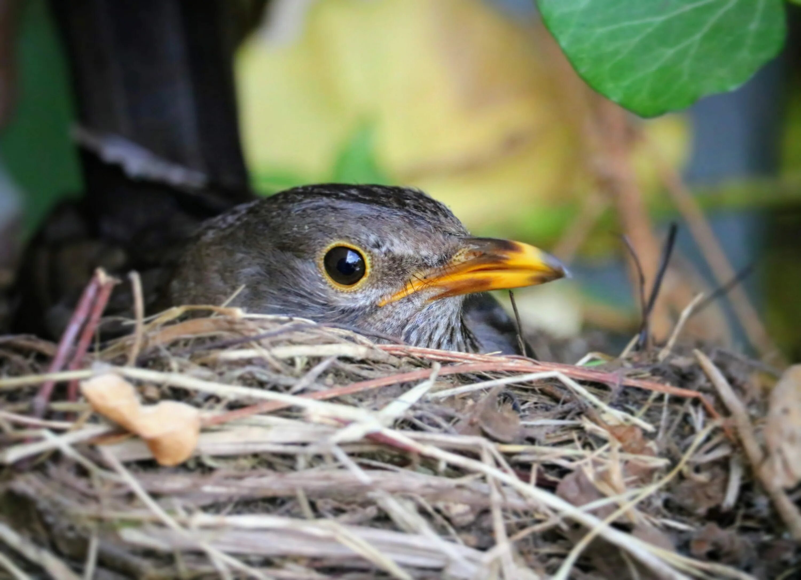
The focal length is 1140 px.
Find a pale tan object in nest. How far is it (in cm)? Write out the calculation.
Pixel: (146, 420)
Opposite edges: (84, 381), (195, 446)
Size in the image = sqrt((195 - 84)^2 + (446 - 381)^2) = 129 px
Actual size ≈ 1.7 cm
Distance = focal length * actual size / size in the image = 1140 * 1.7 / 129 = 15.0 cm
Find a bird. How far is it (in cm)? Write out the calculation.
Pixel: (360, 267)
Opposite edges: (184, 247), (562, 276)
Size in the image = sqrt((562 - 184)^2 + (276 - 247)^2) = 379 px
Actual size ≈ 6.2 cm
Distance = focal length * actual size / size in the image = 1140 * 6.2 / 379 = 18.6 cm
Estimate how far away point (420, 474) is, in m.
0.154
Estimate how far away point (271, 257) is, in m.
0.192
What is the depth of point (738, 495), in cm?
16.0
